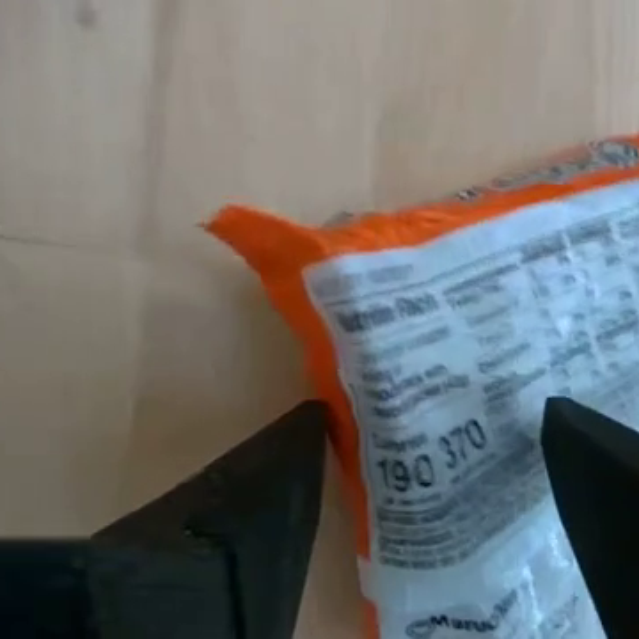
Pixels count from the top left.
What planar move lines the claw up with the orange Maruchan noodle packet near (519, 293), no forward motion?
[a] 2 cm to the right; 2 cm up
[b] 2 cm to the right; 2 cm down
a
